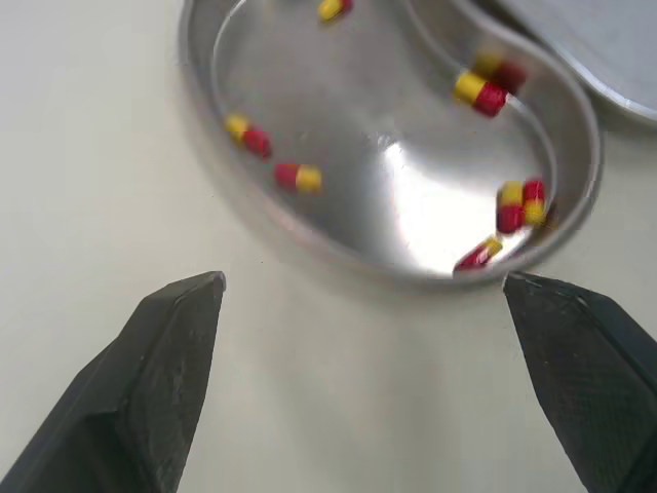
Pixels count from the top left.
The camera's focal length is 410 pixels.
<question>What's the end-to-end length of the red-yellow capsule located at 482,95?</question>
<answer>Roughly 2.2 cm</answer>
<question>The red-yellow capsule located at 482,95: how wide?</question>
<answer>Roughly 1.2 cm</answer>
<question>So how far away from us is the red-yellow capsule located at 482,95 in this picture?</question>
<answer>Roughly 16.9 cm</answer>
